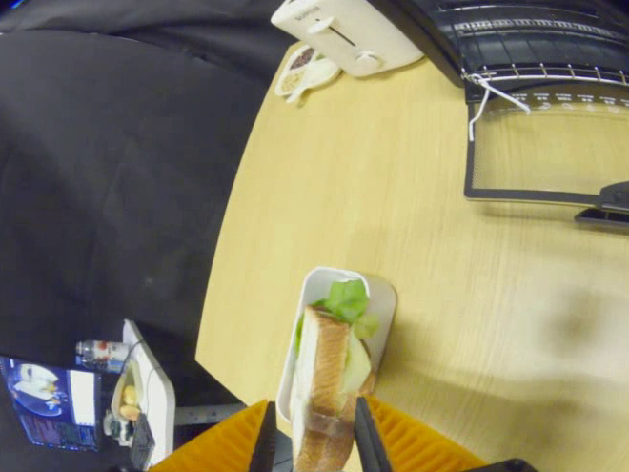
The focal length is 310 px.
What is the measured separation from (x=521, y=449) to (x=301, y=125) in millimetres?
524

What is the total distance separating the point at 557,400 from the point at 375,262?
0.695ft

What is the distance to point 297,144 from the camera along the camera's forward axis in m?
0.44

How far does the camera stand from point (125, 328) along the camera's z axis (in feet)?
3.01

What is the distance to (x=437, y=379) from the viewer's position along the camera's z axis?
20.1 cm

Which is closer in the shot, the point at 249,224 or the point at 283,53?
the point at 249,224

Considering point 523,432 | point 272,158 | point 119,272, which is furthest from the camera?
point 119,272

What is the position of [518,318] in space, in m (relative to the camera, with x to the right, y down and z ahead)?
(0.147, 0.061, 0.176)

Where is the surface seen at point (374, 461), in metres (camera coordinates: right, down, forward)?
(0.021, 0.087, 0.075)

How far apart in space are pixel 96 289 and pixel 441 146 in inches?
41.75

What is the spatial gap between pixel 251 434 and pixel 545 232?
0.778 ft

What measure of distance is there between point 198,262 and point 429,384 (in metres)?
0.94

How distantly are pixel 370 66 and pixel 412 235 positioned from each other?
26.7 cm

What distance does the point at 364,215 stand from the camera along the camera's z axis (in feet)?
1.01

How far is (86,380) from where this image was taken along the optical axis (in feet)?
2.19

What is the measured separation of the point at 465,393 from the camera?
0.18m

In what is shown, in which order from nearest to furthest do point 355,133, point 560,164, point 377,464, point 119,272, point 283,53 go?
point 377,464 → point 560,164 → point 355,133 → point 283,53 → point 119,272

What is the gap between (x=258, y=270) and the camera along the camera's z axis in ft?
1.34

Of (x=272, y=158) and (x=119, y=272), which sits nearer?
(x=272, y=158)

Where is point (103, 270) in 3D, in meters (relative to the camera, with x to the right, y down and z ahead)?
(-0.691, 0.098, 0.827)

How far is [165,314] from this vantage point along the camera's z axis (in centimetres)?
99.7

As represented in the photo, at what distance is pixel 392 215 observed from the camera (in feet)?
0.93

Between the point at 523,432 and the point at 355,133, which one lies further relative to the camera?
the point at 355,133
